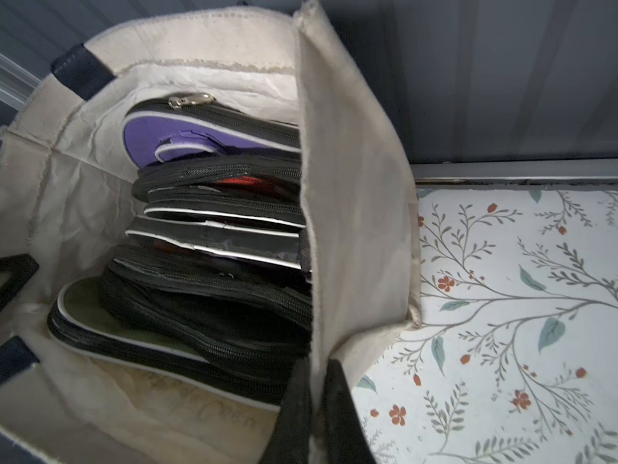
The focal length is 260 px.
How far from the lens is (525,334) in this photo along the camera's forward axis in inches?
9.02

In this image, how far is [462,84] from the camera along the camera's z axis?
23.0 centimetres

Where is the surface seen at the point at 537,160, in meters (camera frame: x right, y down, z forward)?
(0.258, -0.075, 0.278)

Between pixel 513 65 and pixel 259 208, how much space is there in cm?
23.1

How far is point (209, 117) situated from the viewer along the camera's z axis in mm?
187

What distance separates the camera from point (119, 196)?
0.265 meters

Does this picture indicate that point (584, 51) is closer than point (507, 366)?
Yes

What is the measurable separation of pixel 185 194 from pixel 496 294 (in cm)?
30.0

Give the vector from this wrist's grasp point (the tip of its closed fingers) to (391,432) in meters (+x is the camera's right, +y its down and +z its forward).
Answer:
(0.076, 0.133, 0.157)

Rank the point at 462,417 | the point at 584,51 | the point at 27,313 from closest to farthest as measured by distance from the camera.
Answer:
the point at 584,51 → the point at 27,313 → the point at 462,417

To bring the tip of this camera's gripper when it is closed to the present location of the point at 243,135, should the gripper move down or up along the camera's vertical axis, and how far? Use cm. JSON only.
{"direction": "up", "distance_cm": 11.2}

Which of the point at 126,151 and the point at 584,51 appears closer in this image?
the point at 584,51

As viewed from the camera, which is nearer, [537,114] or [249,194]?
[249,194]

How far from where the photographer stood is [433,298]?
0.895 ft

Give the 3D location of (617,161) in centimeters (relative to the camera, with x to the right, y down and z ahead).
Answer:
(31.0, -6.5, 24.3)

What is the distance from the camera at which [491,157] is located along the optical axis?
30.3cm

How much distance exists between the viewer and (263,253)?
0.598 ft

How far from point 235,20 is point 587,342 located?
340mm

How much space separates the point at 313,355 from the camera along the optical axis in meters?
0.086

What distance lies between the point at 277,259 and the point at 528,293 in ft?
0.792

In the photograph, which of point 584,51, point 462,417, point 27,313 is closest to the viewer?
point 584,51

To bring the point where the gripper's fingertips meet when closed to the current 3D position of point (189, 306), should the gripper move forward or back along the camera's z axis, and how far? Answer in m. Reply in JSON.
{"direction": "forward", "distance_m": 0.100}

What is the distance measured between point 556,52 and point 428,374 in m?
0.275

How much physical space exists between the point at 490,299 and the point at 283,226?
21.9 centimetres

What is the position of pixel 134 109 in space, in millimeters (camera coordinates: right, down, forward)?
(-134, -89, 208)

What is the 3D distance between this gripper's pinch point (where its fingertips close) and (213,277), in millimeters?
124

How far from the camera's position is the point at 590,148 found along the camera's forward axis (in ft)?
0.818
